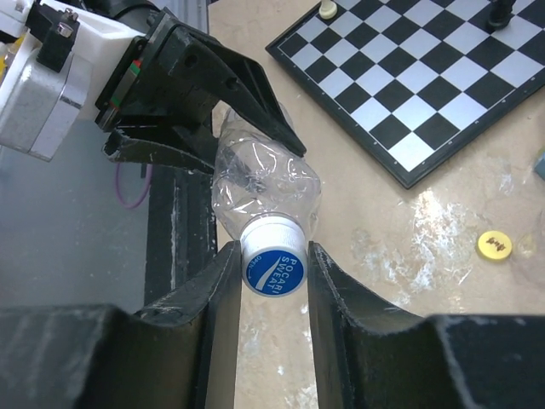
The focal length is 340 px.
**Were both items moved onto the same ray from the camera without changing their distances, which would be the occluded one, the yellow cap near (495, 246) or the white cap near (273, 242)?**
the yellow cap

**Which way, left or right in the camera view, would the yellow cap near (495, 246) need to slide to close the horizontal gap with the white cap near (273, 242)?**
left

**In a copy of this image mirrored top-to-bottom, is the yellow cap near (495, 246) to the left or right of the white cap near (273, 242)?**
right

